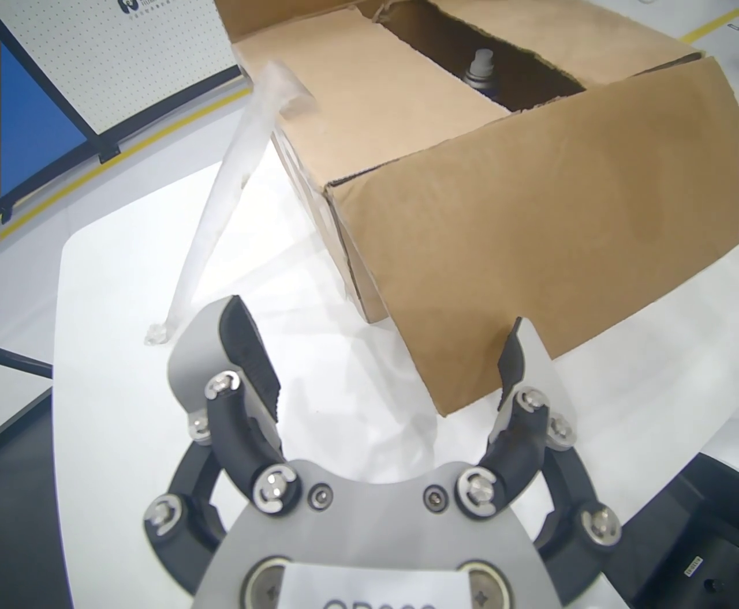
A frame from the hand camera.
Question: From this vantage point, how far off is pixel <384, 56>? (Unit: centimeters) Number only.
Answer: 19.2

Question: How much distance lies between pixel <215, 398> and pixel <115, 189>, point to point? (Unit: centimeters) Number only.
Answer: 206.6

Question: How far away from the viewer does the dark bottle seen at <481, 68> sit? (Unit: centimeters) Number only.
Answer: 26.0

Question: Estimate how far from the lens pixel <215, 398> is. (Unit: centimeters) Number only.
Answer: 7.1

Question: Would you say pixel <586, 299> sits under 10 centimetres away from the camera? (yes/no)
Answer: No

